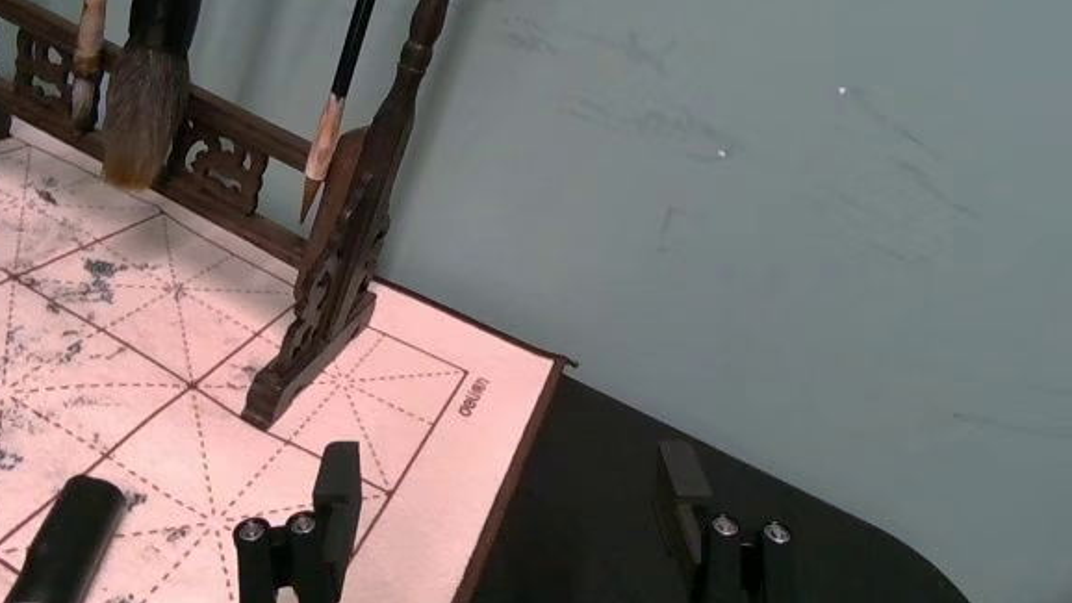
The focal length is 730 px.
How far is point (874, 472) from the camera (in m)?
0.40
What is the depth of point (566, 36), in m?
0.37
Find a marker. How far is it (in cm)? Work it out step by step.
Location: (52, 585)
Opposite edges: (21, 571), (82, 602)
Size in pixels = sqrt((82 - 21)**2 + (602 - 571)**2) = 68 px
True size ~ 2.0 cm
Distance = focal length * true size / size in pixels = 730 * 2.0 / 68 = 21.5 cm
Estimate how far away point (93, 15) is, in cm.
30.9
